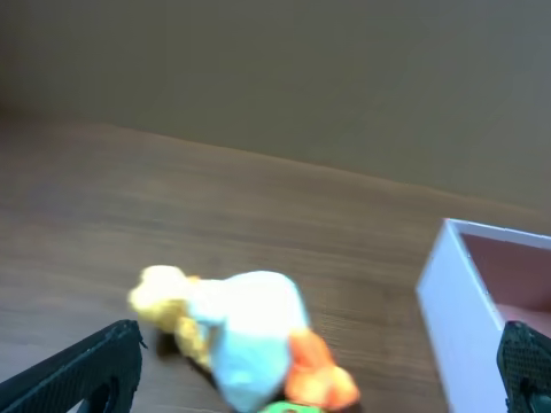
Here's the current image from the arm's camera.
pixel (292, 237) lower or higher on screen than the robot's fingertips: higher
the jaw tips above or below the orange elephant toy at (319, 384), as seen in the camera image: above
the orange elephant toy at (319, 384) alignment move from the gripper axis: left 0.1 centimetres; down 13.8 centimetres
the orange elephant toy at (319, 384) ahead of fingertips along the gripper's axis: 9.6 centimetres
